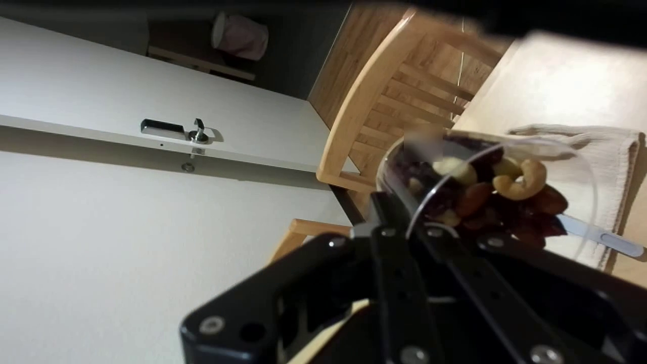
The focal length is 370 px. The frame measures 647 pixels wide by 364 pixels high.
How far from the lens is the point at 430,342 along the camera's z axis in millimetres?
72

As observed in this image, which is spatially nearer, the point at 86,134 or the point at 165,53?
the point at 86,134

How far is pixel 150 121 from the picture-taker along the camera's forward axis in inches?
65.23

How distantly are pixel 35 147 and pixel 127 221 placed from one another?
502 millimetres

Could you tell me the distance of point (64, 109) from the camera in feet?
4.985

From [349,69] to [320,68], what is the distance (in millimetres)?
423

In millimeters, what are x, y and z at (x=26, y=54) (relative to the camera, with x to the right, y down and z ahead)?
(-1421, -606, 1762)

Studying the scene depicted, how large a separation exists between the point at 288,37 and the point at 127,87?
1.951 meters

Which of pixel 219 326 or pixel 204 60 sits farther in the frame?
pixel 204 60

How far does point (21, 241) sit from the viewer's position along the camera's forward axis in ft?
3.722

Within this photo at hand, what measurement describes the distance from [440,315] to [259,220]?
170.7 cm

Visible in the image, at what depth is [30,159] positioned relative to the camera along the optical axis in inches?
55.37

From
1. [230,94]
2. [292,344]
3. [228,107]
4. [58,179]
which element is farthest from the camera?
[230,94]

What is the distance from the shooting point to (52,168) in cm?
142.6

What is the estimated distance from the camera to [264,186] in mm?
2019

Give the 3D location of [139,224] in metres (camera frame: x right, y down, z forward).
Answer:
(-0.706, 0.157, 1.402)

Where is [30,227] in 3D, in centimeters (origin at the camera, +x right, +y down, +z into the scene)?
(-94.8, 14.4, 118.9)

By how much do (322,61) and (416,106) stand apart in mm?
2116

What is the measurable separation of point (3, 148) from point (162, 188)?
56.2 centimetres

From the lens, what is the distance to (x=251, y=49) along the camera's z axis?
3866 millimetres

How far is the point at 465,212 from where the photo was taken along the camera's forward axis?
6.17 inches

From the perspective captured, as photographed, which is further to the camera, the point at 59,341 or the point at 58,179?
the point at 58,179

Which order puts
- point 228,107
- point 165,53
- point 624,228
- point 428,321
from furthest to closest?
point 165,53 → point 228,107 → point 624,228 → point 428,321
